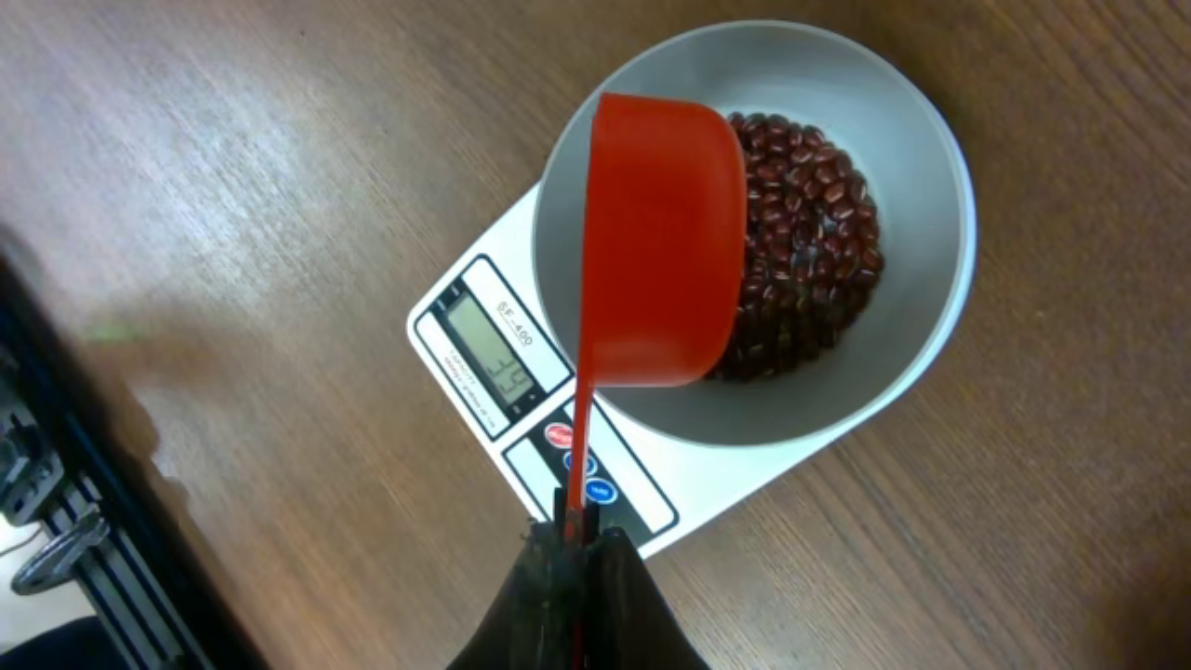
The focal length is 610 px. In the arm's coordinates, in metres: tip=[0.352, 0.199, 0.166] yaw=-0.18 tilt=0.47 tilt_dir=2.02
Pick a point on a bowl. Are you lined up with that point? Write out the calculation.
Bowl: at (784, 67)
Going straight down, the gripper lands at: (675, 436)
Error right in the picture ≈ 0.029 m
Error up in the picture ≈ 0.109 m
Picture right, in the arm's axes = (cos(yaw), sin(yaw)) = (cos(-0.18), sin(-0.18)) = (0.984, -0.179)
Picture up, in the arm's axes = (-sin(yaw), cos(yaw)) = (0.179, 0.984)
Move = error right * picture right + error up * picture up = 0.029 * (0.984, -0.179) + 0.109 * (0.179, 0.984) = (0.048, 0.102) m
Goal = tip + move = (0.352, 0.199) + (0.048, 0.102) = (0.400, 0.301) m
Distance to move = sqrt(0.048^2 + 0.102^2) = 0.113 m
Lined up (within 0.02 m)? 0.113 >= 0.02, so no
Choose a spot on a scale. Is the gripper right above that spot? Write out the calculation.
Scale: at (667, 481)
Going straight down, the gripper lands at: (675, 436)
Error right in the picture ≈ -0.013 m
Error up in the picture ≈ -0.033 m
Picture right, in the arm's axes = (cos(yaw), sin(yaw)) = (cos(-0.18), sin(-0.18)) = (0.984, -0.179)
Picture up, in the arm's axes = (-sin(yaw), cos(yaw)) = (0.179, 0.984)
Move = error right * picture right + error up * picture up = -0.013 * (0.984, -0.179) + (-0.033) * (0.179, 0.984) = (-0.019, -0.030) m
Goal = tip + move = (0.352, 0.199) + (-0.019, -0.030) = (0.333, 0.169) m
Distance to move = sqrt((-0.019)^2 + (-0.030)^2) = 0.036 m
Lined up (within 0.02 m)? 0.036 >= 0.02, so no
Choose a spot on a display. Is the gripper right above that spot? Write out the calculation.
Display: at (481, 337)
Going straight down, the gripper lands at: (675, 436)
Error right in the picture ≈ -0.099 m
Error up in the picture ≈ 0.024 m
Picture right, in the arm's axes = (cos(yaw), sin(yaw)) = (cos(-0.18), sin(-0.18)) = (0.984, -0.179)
Picture up, in the arm's axes = (-sin(yaw), cos(yaw)) = (0.179, 0.984)
Move = error right * picture right + error up * picture up = -0.099 * (0.984, -0.179) + 0.024 * (0.179, 0.984) = (-0.093, 0.041) m
Goal = tip + move = (0.352, 0.199) + (-0.093, 0.041) = (0.259, 0.240) m
Distance to move = sqrt((-0.093)^2 + 0.041^2) = 0.102 m
Lined up (within 0.02 m)? 0.102 >= 0.02, so no
